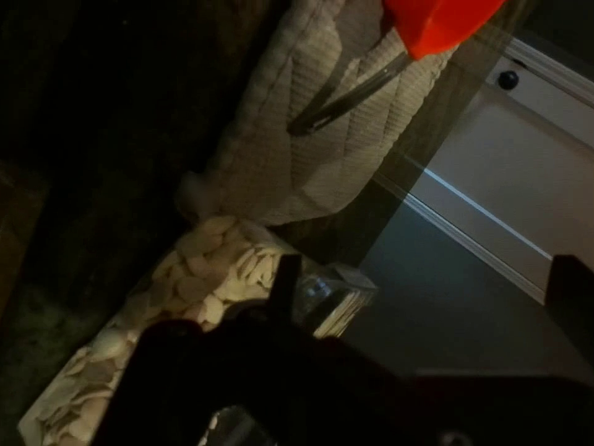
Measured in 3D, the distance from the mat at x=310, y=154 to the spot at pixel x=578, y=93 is 1995 mm.
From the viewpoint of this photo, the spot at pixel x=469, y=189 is 2315 mm away.
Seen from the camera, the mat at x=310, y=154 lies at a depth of 261 mm.
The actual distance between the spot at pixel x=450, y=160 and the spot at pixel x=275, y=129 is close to 2283 mm.
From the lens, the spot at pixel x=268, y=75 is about 189 mm away.
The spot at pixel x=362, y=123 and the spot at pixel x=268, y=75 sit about 113 mm from each other.
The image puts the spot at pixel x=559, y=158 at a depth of 1966 mm.
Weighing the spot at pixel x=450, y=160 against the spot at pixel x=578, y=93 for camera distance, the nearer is the spot at pixel x=578, y=93.
